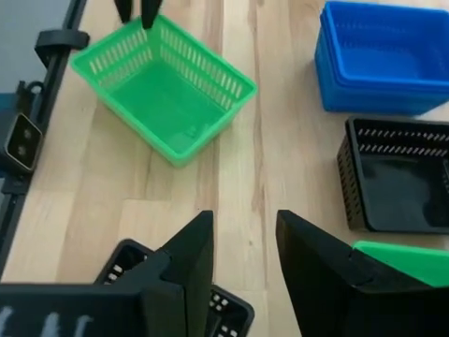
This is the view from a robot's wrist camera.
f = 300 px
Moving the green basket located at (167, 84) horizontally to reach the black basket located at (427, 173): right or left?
right
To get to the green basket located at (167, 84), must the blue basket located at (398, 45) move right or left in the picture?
left
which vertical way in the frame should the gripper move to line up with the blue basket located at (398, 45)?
up
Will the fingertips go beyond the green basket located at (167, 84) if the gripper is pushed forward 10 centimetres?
no
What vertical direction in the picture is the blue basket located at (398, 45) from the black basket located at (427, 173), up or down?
up
